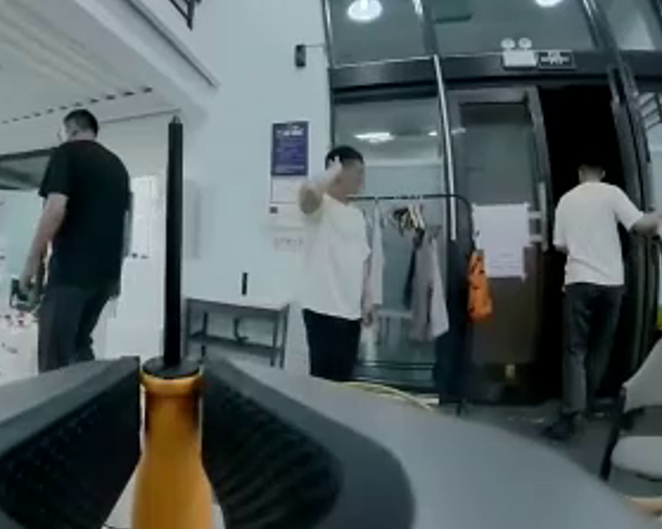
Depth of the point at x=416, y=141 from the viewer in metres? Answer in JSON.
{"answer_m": 2.86}

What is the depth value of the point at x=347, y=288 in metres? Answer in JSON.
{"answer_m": 1.89}

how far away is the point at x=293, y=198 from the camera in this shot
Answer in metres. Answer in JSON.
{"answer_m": 2.65}

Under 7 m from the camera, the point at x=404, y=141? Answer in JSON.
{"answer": true}

